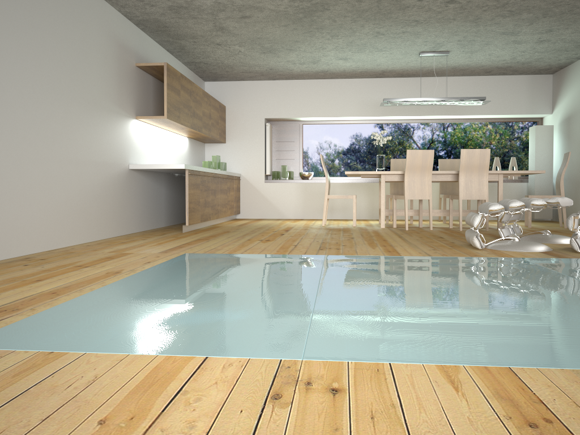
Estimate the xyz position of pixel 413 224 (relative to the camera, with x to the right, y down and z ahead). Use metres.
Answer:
(1.86, 0.32, 7.55)

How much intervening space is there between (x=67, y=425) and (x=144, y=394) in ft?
0.65

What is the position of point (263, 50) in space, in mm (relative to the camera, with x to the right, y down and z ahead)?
(-365, -2113, 6966)

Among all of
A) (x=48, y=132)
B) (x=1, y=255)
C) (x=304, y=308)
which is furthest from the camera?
(x=48, y=132)

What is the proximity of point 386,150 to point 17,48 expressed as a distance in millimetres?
6576

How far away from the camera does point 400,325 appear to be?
6.07ft

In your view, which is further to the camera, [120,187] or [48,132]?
[120,187]

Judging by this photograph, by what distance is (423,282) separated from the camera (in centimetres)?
271

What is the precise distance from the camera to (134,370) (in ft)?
4.56

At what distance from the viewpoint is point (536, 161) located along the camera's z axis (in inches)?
317

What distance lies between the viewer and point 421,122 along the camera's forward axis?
9022 mm

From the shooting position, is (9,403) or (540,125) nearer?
(9,403)

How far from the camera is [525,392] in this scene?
4.06 ft

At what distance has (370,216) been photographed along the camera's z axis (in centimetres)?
876

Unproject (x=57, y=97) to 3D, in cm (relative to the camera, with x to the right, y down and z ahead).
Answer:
(-199, -90, 429)

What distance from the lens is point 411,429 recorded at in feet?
3.43

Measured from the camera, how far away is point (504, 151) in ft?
29.3

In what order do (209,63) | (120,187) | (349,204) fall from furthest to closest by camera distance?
1. (349,204)
2. (209,63)
3. (120,187)

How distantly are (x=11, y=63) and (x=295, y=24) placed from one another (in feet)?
10.6

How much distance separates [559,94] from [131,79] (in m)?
6.64

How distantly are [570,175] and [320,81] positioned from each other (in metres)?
4.29

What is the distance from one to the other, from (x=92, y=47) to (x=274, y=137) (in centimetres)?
468

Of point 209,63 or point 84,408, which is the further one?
point 209,63
